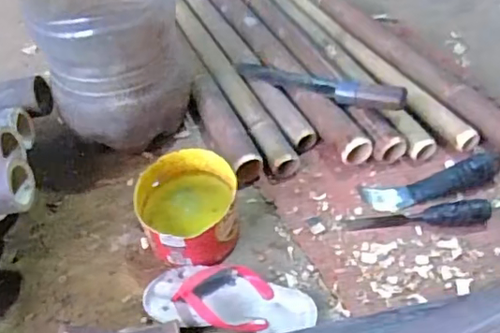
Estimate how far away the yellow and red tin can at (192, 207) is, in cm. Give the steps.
Edge pixels: (185, 148), (185, 265)
True size ≈ 17.6 cm
Size in the image = 265 − 148 = 117 px
Focal length ≈ 560 px
Distance = focal length × true size ÷ size in the image = 560 × 17.6 ÷ 117 = 84.2 cm
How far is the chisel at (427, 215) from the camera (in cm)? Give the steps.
Edge pixels: (343, 220), (492, 215)
True size ≈ 22.1 cm
Size in the image = √((492 − 343)² + (220 − 215)²) = 149 px
Distance = focal length × true size ÷ size in the image = 560 × 22.1 ÷ 149 = 83.1 cm
